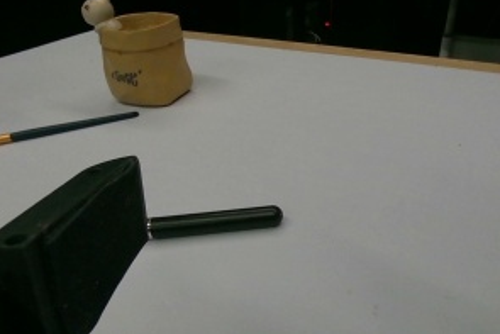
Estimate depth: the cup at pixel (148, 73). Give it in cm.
34.6 centimeters

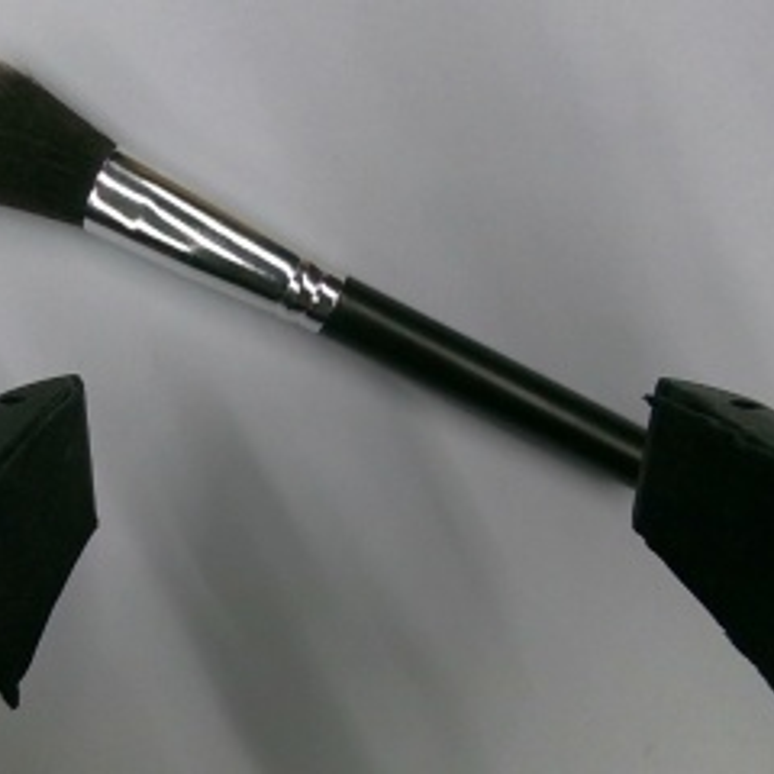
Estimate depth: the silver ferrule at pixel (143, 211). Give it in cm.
12.1 centimeters

